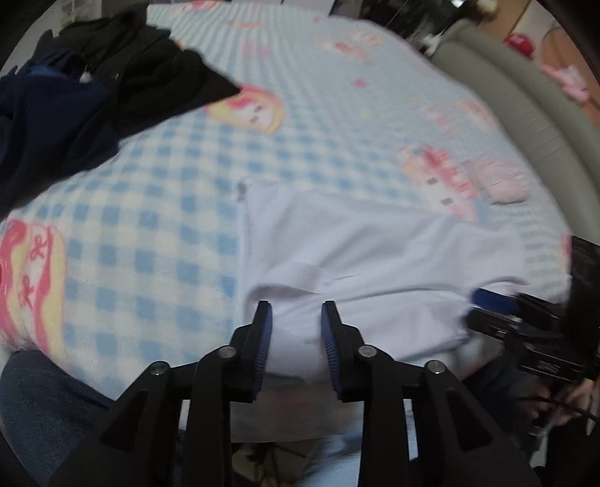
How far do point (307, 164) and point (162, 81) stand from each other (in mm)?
201

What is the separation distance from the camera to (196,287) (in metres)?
0.132

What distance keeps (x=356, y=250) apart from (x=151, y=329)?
149 mm

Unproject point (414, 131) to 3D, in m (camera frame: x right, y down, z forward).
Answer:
(0.221, -0.216, 0.351)

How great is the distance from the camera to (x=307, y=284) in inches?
5.77

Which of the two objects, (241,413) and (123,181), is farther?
(123,181)

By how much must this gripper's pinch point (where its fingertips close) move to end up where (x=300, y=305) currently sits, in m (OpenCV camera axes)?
(0.004, 0.001, 0.011)

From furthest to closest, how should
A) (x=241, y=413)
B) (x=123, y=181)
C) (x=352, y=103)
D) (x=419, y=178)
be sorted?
(x=352, y=103) > (x=419, y=178) > (x=123, y=181) > (x=241, y=413)

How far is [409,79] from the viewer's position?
0.543 m

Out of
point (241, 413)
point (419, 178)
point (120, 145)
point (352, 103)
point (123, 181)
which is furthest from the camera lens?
point (352, 103)

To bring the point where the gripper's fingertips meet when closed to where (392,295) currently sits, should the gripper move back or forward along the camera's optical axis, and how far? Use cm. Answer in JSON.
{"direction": "forward", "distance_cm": 2.9}

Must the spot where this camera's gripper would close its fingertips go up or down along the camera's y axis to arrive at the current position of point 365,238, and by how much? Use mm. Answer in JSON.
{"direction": "up", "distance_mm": 42}

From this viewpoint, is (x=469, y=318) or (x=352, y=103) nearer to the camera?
(x=469, y=318)

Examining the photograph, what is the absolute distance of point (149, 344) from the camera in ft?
0.356

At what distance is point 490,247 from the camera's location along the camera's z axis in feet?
0.704

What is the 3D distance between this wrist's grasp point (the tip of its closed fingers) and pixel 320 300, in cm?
2.2

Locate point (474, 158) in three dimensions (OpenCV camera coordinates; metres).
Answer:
(0.427, -0.214, 0.400)

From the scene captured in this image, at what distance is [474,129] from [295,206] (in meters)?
0.693

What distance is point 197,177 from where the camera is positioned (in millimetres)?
168

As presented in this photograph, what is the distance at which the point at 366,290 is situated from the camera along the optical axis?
15.7 centimetres

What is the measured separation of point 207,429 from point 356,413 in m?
0.138

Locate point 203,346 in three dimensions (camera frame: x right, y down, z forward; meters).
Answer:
(-0.055, 0.059, 0.122)

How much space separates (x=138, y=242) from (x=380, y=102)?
45.9cm

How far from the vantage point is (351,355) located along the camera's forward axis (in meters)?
0.082

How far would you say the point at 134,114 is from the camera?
175 millimetres

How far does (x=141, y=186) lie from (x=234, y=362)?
0.145 metres
